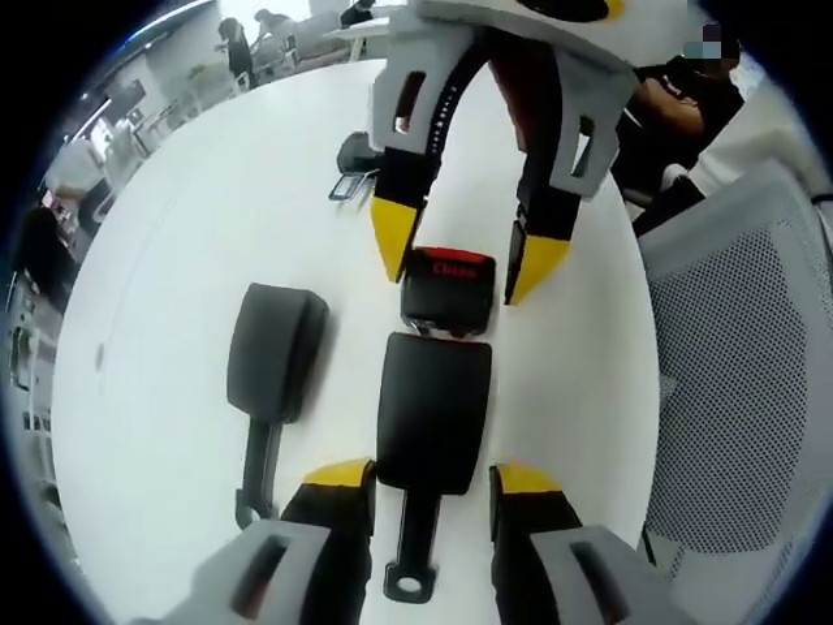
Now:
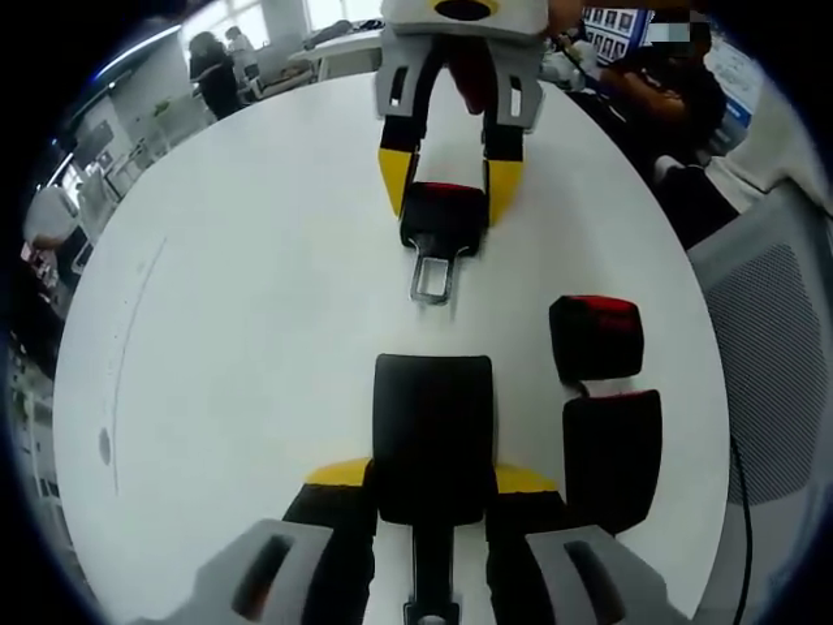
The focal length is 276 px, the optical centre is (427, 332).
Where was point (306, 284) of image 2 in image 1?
[246, 225]
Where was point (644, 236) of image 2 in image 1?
hidden
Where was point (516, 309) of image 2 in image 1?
hidden
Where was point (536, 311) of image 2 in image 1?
hidden
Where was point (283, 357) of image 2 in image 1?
[217, 274]
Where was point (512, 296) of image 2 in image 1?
hidden
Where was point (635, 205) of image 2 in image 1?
hidden
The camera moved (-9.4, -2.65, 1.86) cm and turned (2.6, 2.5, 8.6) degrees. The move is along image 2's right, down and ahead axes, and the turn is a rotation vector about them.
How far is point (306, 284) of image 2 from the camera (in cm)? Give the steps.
In image 1: (246, 225)
Lens distortion: too large to triangulate
Depth ≈ 15.8 cm
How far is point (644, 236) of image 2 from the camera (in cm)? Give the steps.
In image 1: hidden, so can't triangulate
Depth ≈ 18.0 cm
